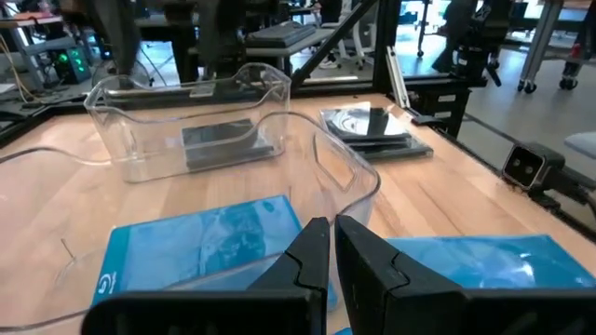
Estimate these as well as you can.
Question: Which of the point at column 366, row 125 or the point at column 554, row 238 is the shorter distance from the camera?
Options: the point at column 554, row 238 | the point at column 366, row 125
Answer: the point at column 554, row 238

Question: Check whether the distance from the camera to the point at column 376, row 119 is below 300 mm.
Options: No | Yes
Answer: No

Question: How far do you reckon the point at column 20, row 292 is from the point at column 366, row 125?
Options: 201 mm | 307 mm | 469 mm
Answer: 469 mm

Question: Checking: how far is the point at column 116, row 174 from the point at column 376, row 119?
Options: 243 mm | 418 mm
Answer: 418 mm

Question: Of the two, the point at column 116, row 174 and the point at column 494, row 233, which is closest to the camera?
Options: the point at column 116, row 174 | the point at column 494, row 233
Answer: the point at column 494, row 233

